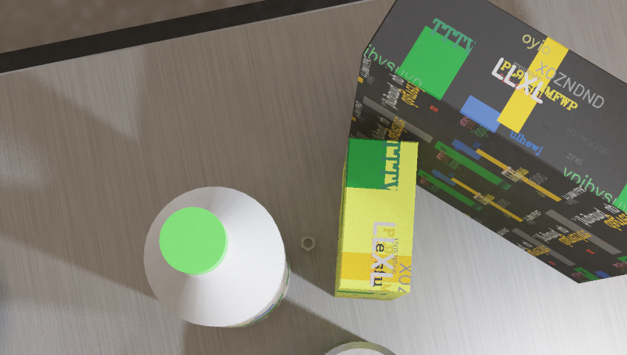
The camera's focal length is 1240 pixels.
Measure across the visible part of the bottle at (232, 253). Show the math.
Physical size ≈ 7.5 cm
Edges: (148, 282), (281, 237)
Size in the image = √((281 − 148)² + (282 − 237)²) = 140 px
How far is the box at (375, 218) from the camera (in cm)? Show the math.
Physical size ≈ 4.0 cm
Edges: (339, 217), (412, 221)
Size in the image = √((412 − 339)² + (221 − 217)²) = 73 px
Distance from the camera = focal length × physical size / size in the image = 1240 × 4.0 / 73 = 67.9 cm
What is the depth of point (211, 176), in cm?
86.8
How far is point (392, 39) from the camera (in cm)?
59.2
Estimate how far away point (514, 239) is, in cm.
84.3
